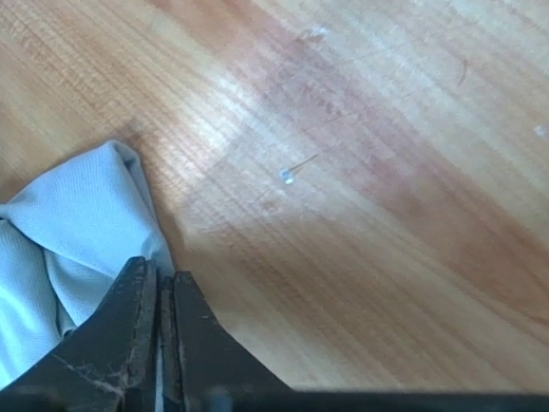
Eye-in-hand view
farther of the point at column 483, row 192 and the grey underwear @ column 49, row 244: the grey underwear @ column 49, row 244
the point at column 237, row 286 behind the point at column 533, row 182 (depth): 0.03 metres
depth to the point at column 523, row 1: 0.11 metres
